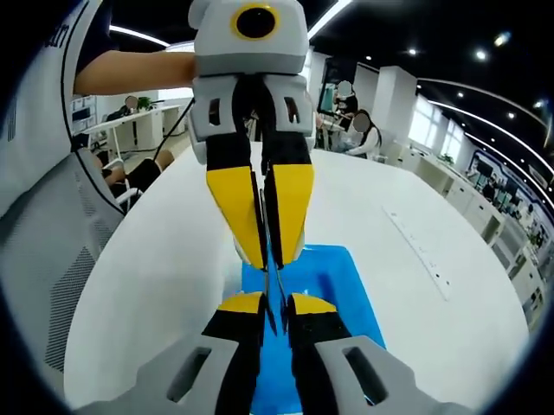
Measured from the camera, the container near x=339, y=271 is 209 millimeters away.
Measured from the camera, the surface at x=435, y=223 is 420 millimeters away.
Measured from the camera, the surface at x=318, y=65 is 3093 millimeters away.
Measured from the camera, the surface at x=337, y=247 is 212 millimeters away.
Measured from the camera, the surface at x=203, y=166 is 472 millimeters away.
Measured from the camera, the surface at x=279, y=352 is 144 millimeters away.
